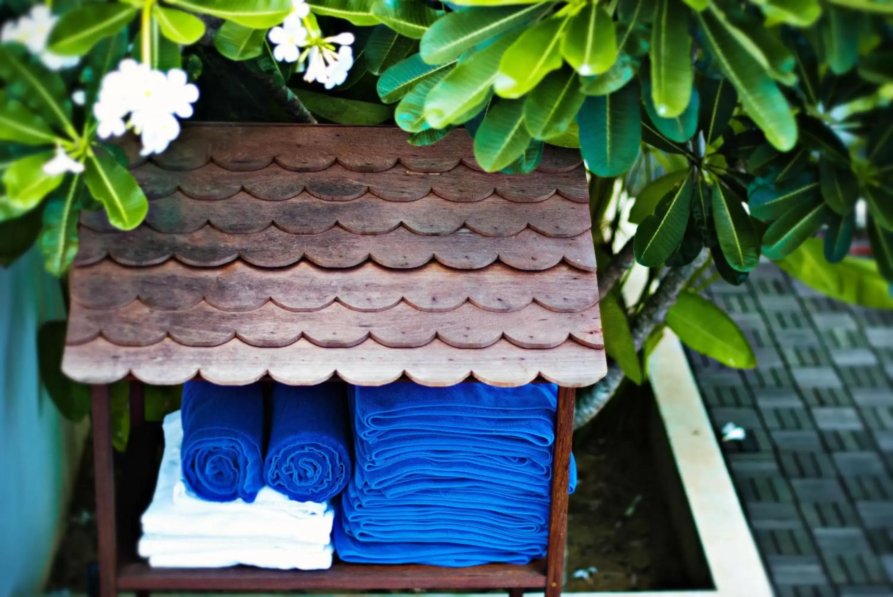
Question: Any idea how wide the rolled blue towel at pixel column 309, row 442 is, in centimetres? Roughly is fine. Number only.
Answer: 14

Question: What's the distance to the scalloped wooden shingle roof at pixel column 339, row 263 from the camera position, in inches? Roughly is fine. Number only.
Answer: 82

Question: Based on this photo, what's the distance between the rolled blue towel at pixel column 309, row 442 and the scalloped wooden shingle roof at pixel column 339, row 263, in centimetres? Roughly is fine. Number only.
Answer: 34

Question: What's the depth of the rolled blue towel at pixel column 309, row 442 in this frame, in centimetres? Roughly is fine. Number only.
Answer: 219

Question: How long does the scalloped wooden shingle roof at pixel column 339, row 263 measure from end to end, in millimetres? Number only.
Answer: 875

